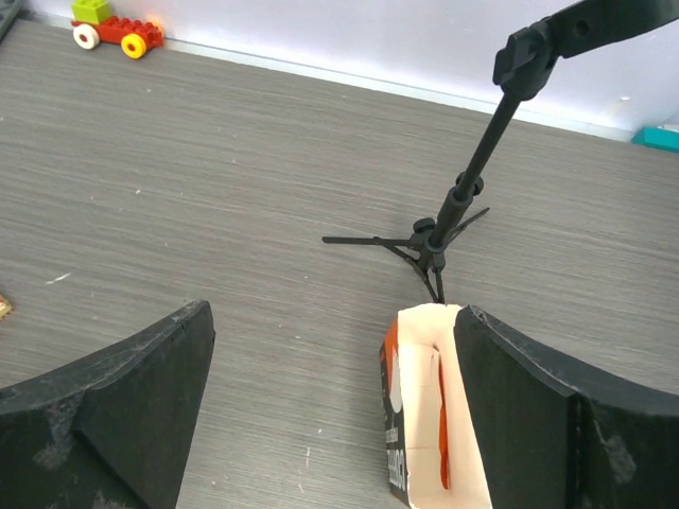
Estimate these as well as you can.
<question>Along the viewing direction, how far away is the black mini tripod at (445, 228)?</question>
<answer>That's 38.5cm.</answer>
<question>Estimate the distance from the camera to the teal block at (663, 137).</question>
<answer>Its depth is about 56.6cm.</answer>
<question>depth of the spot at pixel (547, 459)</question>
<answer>Somewhere near 8.4cm.</answer>
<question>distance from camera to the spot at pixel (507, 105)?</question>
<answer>I'd estimate 24.6cm.</answer>
